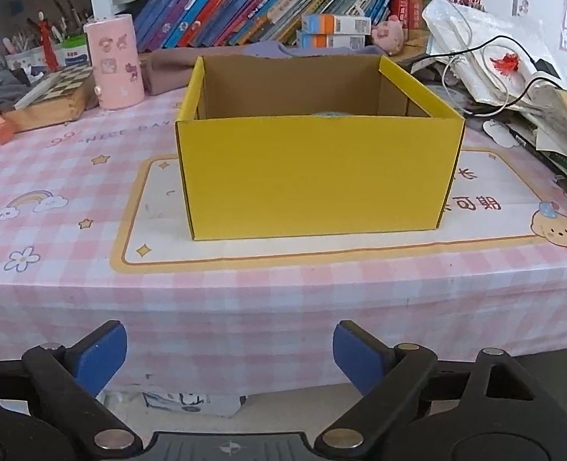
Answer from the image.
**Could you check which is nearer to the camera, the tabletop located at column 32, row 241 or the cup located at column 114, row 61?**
the tabletop

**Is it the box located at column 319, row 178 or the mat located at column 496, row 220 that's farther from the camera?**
the mat

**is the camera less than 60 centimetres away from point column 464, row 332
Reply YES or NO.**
YES

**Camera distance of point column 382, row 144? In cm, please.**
approx. 28.9 centimetres

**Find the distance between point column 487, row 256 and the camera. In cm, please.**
approx. 33.1 centimetres

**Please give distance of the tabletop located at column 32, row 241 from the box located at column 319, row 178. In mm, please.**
approx. 278 millimetres

